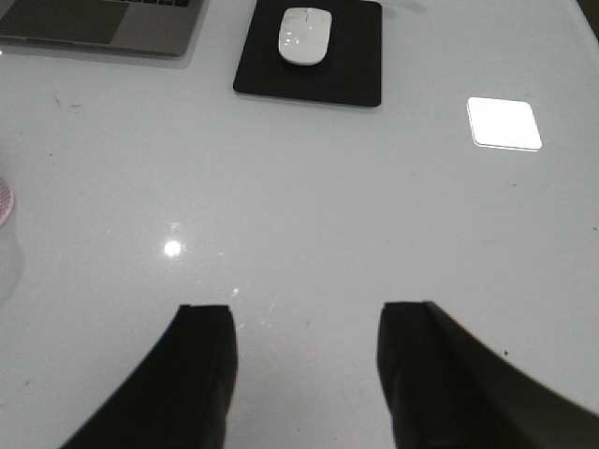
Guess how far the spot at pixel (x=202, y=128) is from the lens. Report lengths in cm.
46.9 cm.

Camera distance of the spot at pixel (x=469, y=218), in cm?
41.9 cm.

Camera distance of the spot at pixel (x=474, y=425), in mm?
76 mm.

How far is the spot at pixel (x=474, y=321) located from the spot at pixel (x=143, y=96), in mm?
389 mm.

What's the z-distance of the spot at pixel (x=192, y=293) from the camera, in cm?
36.3 cm.

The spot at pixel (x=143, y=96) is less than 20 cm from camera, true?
Nope.

